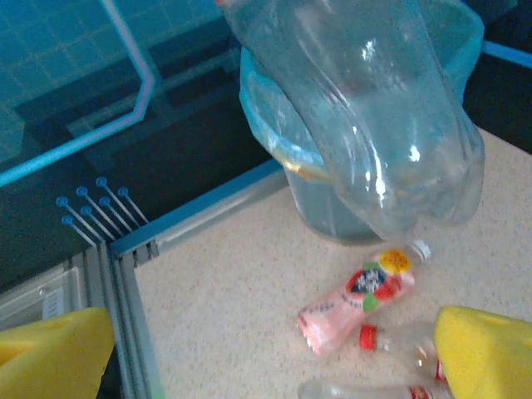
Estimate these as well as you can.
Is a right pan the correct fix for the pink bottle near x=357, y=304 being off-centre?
yes
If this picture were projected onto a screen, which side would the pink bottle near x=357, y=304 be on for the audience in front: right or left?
right
